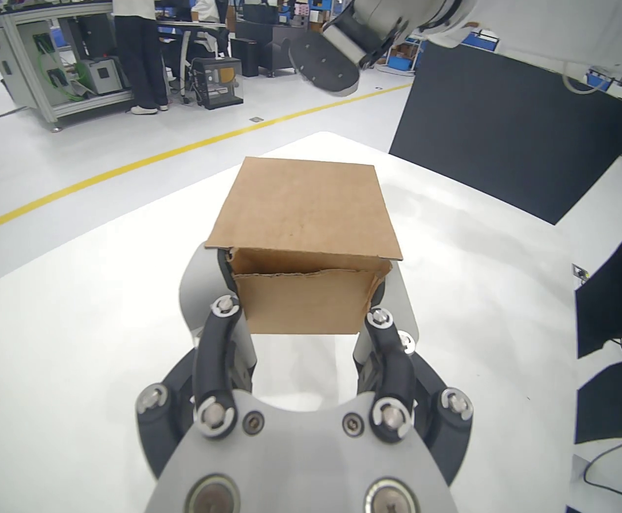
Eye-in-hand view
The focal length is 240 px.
<question>From where this photo was taken, how far away is the carton at x=301, y=213? Answer in centimeters. Answer in a sentence.</question>
<answer>I'd estimate 11.7 centimeters.</answer>
<question>From where this photo was taken, how far away is the point at x=353, y=72? Answer in centimeters. Answer in a sentence.</question>
<answer>I'd estimate 18.1 centimeters.</answer>
<question>From where this photo was taken, how far away is the point at x=85, y=244? Answer in centimeters. Answer in a sentence.</question>
<answer>I'd estimate 29.8 centimeters.</answer>
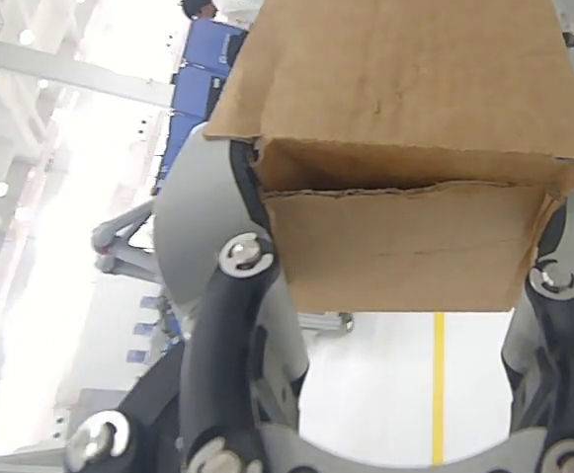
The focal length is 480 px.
<question>From where this photo was taken, how far away is the point at x=1, y=422? Answer in centimeters. Answer in a sentence.</question>
<answer>I'd estimate 693.0 centimeters.</answer>
<question>From where this photo was taken, how far away is the point at x=19, y=375? Answer in centimeters. Answer in a sentence.</question>
<answer>I'd estimate 698.9 centimeters.</answer>
<question>From where this photo was taken, how far away is the carton at x=410, y=80? Answer in centimeters. Answer in a sentence.</question>
<answer>I'd estimate 10.2 centimeters.</answer>
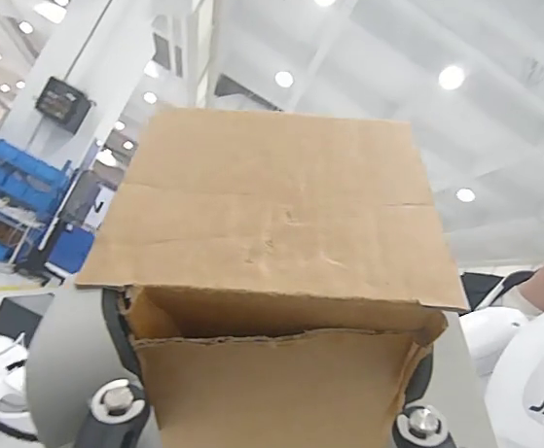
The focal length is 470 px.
<question>From where this photo was taken, how far away is the carton at x=270, y=247? Answer in centimeters. Answer in a sentence.</question>
<answer>I'd estimate 10.7 centimeters.</answer>
<question>From where this photo was taken, how far away is the point at x=217, y=125? Answer in centimeters. Answer in a sentence.</question>
<answer>I'd estimate 14.8 centimeters.</answer>
<question>From where this photo was taken, how far away is the point at x=87, y=214? Answer in centimeters. Answer in a sentence.</question>
<answer>I'd estimate 726.1 centimeters.</answer>
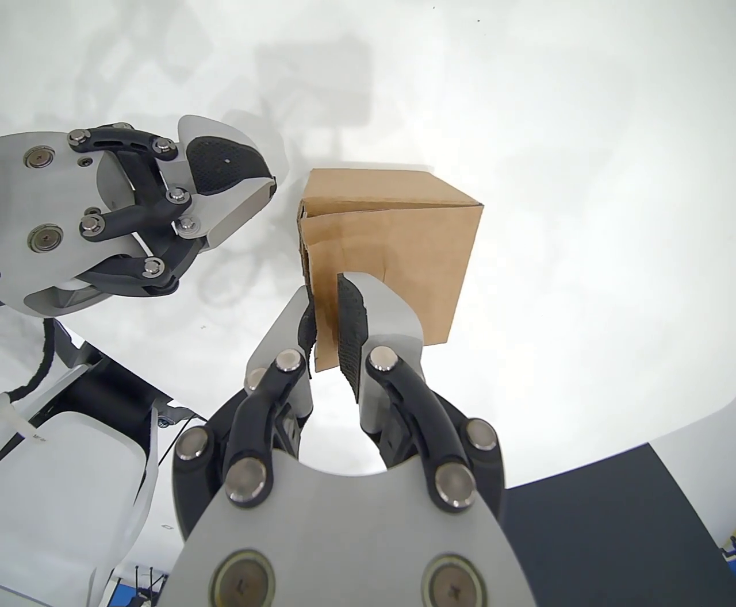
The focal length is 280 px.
<question>From where this photo was taken, how far away is the carton at x=401, y=246? Answer in centimeters. Answer in a sentence.</question>
<answer>I'd estimate 12.3 centimeters.</answer>
<question>From where this photo was taken, how far away is the point at x=415, y=431? Answer in centimeters. Answer in a sentence.</question>
<answer>I'd estimate 7.0 centimeters.</answer>
<question>From where this photo was taken, how far away is the point at x=317, y=566? Answer in centimeters. Answer in a sentence.</question>
<answer>I'd estimate 4.5 centimeters.</answer>
